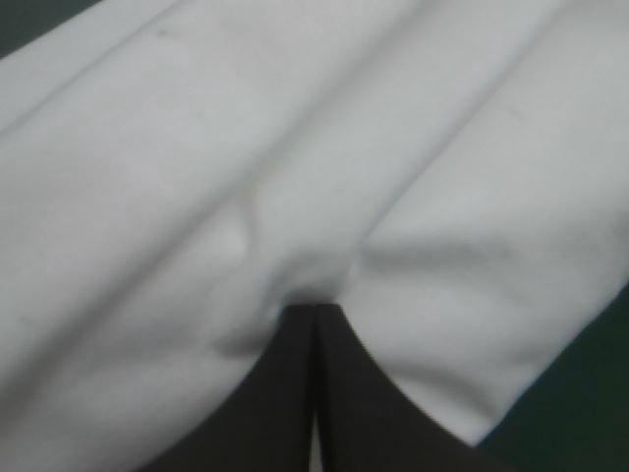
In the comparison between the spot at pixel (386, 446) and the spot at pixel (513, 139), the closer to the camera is the spot at pixel (386, 446).
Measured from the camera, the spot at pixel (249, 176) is 11.4cm away.
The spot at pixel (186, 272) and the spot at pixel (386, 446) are 6.3cm apart.
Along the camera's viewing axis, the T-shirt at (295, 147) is 11.8cm out.
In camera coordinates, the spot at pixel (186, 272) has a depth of 11.1cm.
